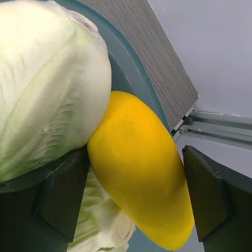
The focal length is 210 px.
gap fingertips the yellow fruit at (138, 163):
1.3 in.
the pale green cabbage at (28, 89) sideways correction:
Left 1.8 in.
